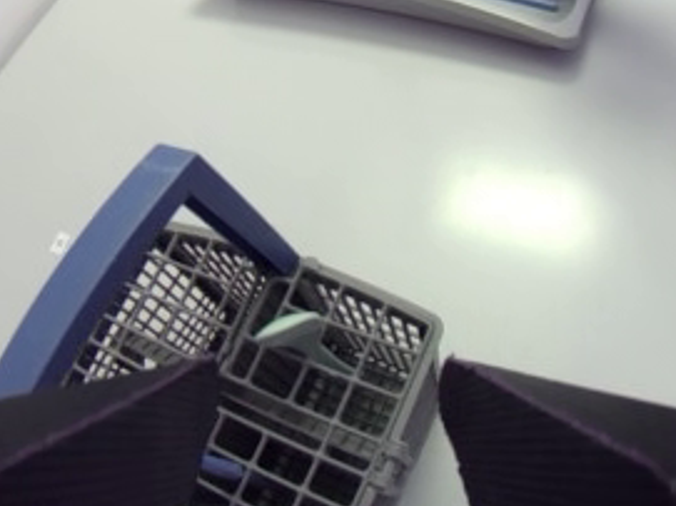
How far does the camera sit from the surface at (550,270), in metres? It's roughly 0.329m from the lens.
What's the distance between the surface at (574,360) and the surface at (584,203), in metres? About 0.105m.
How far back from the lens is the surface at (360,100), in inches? Roughly 16.5in.
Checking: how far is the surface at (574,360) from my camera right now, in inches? It's roughly 11.9in from the lens.
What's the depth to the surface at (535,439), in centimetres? About 7.0cm from the camera.
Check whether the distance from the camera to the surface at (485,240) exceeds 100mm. yes
